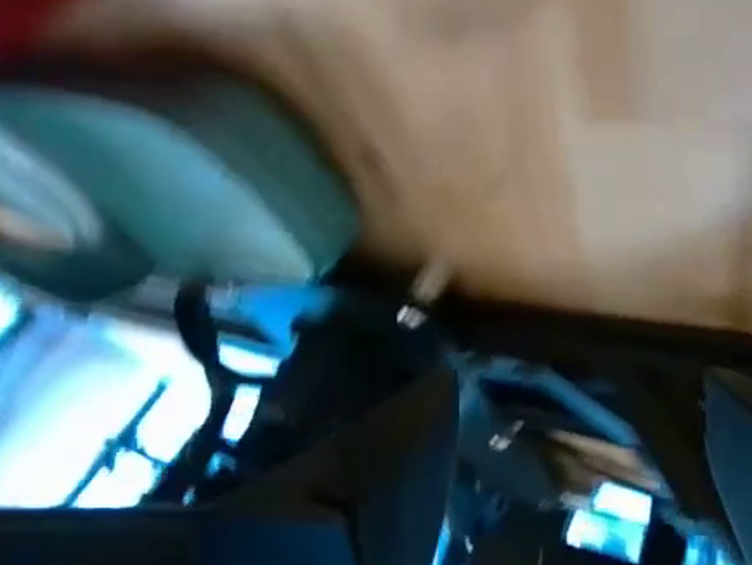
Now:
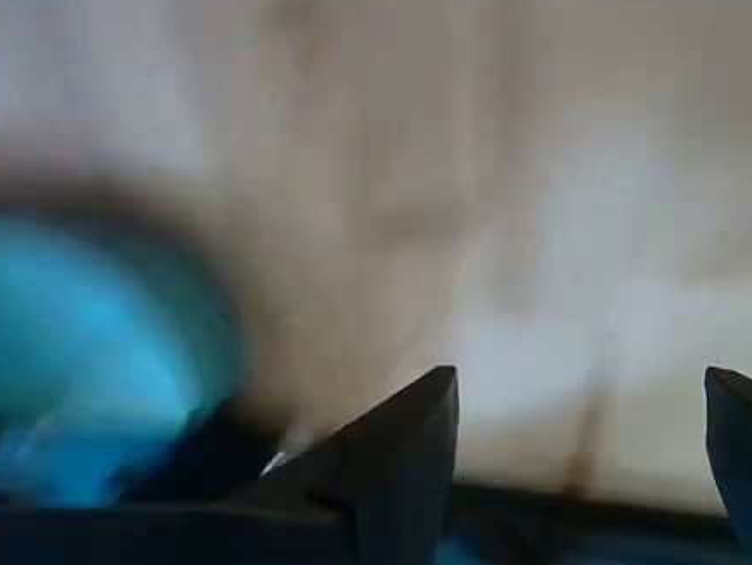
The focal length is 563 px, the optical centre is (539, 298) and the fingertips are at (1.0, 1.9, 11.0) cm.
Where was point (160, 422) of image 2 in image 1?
[289, 279]
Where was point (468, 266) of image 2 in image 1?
[553, 56]
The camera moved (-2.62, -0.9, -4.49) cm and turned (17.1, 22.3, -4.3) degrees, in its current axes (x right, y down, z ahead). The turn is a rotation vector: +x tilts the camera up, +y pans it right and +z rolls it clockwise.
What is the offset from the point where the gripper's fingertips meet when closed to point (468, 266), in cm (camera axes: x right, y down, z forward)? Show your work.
Match in image 1: (553, 56)
Lens distortion: small
With the camera's turn undone = (553, 56) rotated by (-17.1, -22.3, 4.3) degrees = (343, 224)
Disparity in x = 343 - 468 = -125 px
Pixels from centre = 343 - 539 = -196 px
Depth = (focal length * move right - pixels from centre * move ahead) / disparity = (563 * (-2.62) - (-196) * (-4.49)) / (-125) = (-1475.06 - 880.04) / (-125) = -2355.1 / (-125) = 18.8 cm
Right of the camera = (x - centre x) * depth / focal length = (468 - 539) * 18.8 / 563 = -2.4 cm
Down from the camera = (y - centre y) * depth / focal length = (266 - 298) * 18.8 / 563 = -1.1 cm
From the fingertips = (right, down, depth) - fingertips = (-2.4, -1.1, 18.8) - (1.0, 1.9, 11.0) = (-3.4, -3.0, 7.8) cm
Would closing now pinch that exact spot? no
